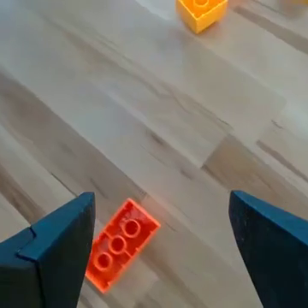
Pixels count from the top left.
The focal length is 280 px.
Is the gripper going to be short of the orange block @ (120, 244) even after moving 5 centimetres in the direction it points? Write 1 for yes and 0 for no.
1

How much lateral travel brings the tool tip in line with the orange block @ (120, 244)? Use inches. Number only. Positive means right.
-1.0

